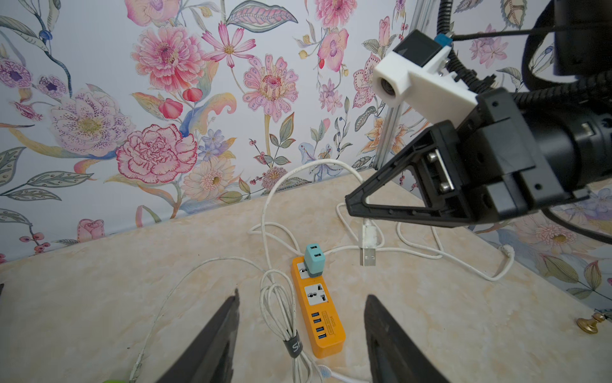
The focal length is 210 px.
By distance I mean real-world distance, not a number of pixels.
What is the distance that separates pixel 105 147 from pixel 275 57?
15.93 inches

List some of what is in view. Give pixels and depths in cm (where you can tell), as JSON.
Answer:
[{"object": "teal adapter", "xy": [313, 259], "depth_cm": 38.4}, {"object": "USB plug", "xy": [367, 252]}]

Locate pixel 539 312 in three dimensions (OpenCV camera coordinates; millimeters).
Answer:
(466, 232, 421)

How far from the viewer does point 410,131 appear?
0.790 metres

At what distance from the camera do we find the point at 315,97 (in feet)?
2.059

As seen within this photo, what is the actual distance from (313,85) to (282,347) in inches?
22.61

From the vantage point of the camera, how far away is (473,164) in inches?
5.09

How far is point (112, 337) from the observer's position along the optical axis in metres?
0.327

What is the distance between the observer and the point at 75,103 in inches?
14.90

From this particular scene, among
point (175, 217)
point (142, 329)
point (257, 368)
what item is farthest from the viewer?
point (175, 217)

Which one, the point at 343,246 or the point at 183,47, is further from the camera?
the point at 343,246

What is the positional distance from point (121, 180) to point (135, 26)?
28.7 centimetres

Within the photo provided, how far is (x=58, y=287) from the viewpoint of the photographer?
380mm

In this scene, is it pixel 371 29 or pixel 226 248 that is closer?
pixel 226 248

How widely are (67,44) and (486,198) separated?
0.575m

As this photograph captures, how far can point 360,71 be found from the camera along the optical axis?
669 mm

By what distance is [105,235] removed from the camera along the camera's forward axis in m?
0.501

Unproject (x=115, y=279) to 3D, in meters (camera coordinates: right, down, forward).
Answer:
(-0.350, 0.162, 0.400)
